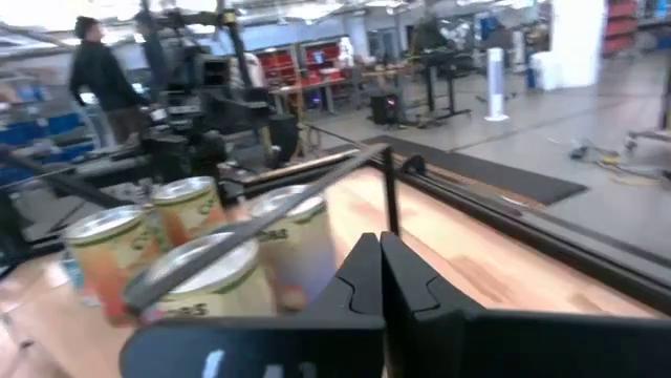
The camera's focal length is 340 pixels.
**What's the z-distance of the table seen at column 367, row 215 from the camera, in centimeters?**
Close to 54.2 centimeters.

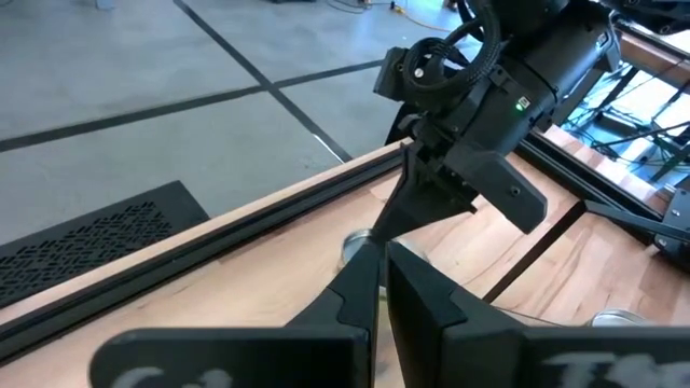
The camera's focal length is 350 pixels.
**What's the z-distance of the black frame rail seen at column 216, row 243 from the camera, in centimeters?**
Close to 32.8 centimeters.

